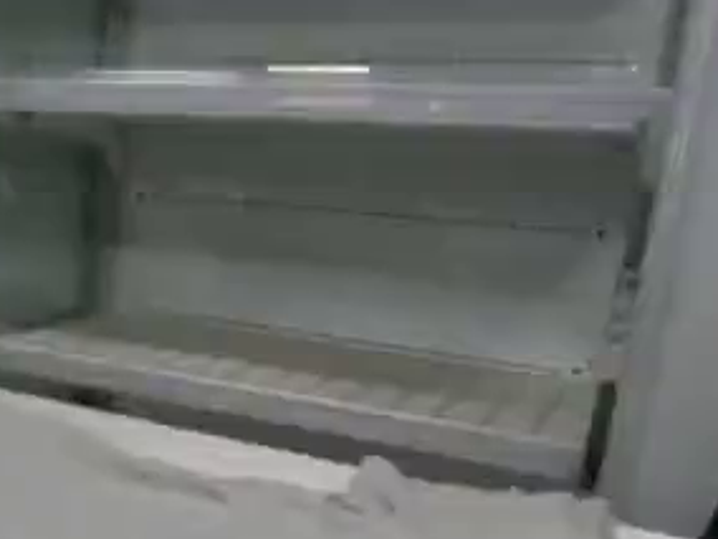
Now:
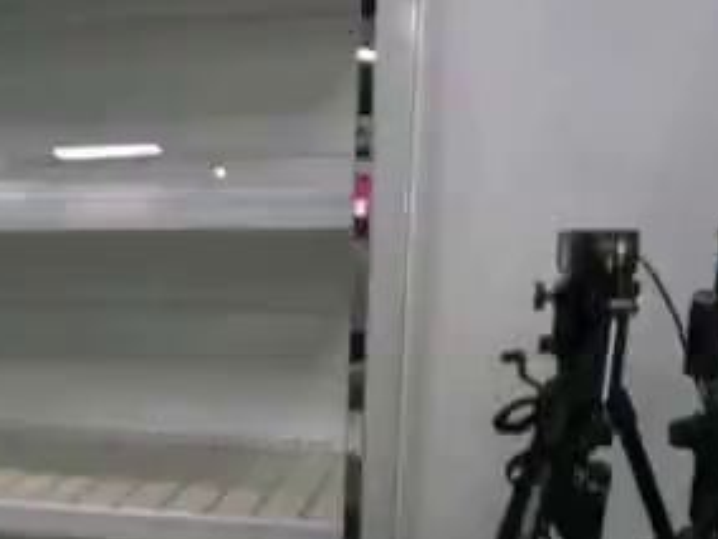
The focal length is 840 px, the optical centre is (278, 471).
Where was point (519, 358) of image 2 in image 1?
out of view
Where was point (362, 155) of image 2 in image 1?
[674, 46]
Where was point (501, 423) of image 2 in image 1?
out of view
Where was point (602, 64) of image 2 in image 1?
out of view
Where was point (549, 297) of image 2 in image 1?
out of view
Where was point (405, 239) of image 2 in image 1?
[675, 159]
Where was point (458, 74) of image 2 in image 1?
out of view
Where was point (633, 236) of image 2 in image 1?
out of view
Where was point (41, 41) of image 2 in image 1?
out of view
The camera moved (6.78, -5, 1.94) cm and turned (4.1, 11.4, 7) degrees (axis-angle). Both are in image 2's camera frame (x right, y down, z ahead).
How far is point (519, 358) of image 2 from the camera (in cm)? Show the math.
In image 1: out of view, so can't triangulate
Depth by eye ~ 106.2 cm
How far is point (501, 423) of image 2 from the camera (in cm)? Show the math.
In image 1: out of view, so can't triangulate
Depth by eye ~ 116.9 cm
